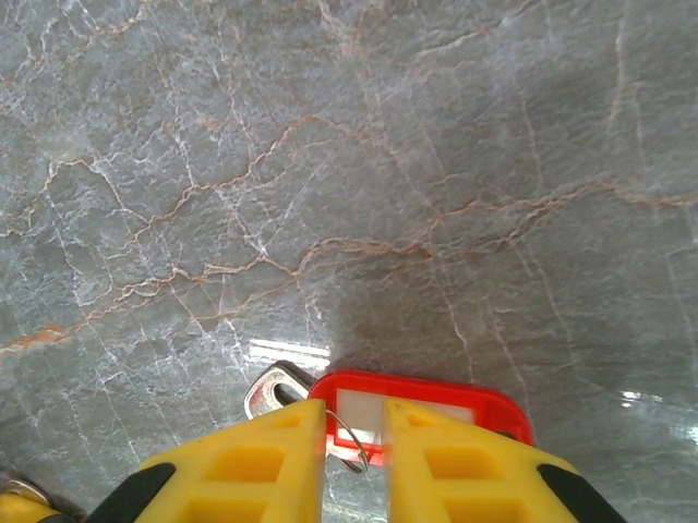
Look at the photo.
Next, the distance between the red tag at (x=436, y=398) and the point at (x=402, y=162). Use cm.
Answer:
4.9 cm
How far does the camera sit from the red tag at (x=436, y=398)? Use cm.
Answer:
8.9 cm
Depth to the point at (x=447, y=306), please. Use cm.
Answer:
8.7 cm
What's the range from the camera to the point at (x=380, y=494)? Use cm.
Answer:
10.4 cm
Quick one: depth of the point at (x=446, y=348)? Use cm.
Answer:
8.9 cm
How far off is the point at (x=171, y=55) from whoever took this picture? Use cm.
Answer:
9.2 cm
Give me the range from the camera to the point at (x=13, y=245). Use cm.
Answer:
12.3 cm
